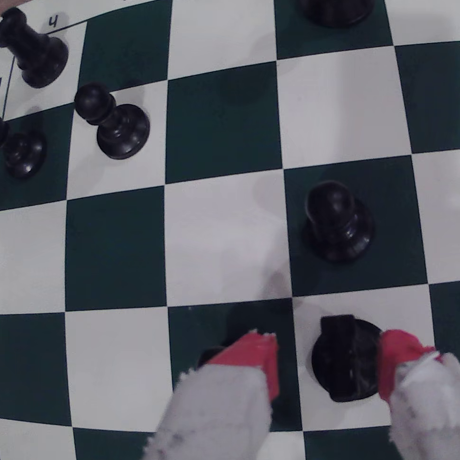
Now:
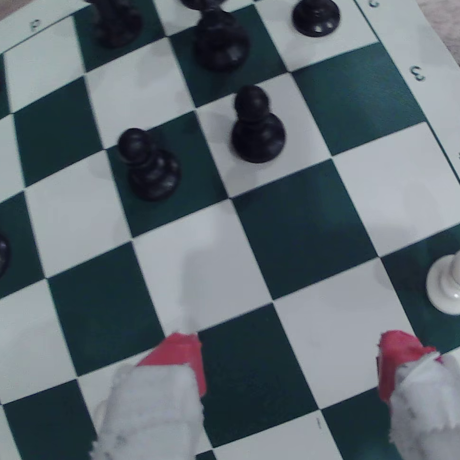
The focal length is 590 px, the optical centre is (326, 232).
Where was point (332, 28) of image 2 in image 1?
out of view
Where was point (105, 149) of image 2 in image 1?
out of view
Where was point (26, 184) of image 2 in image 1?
[413, 149]
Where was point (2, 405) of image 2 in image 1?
[310, 433]
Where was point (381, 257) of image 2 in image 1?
out of view
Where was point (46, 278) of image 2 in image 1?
[429, 285]
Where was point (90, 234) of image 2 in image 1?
out of view
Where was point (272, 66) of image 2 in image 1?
out of view
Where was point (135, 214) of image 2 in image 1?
out of view
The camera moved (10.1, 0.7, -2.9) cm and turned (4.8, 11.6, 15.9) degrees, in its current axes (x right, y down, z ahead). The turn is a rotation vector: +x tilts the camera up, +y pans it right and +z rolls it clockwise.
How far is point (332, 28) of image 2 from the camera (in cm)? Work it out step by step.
Same point in image 1: out of view, so can't triangulate
Estimated depth ≈ 21.0 cm
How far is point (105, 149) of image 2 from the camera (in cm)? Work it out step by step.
Same point in image 1: out of view, so can't triangulate
Estimated depth ≈ 20.1 cm
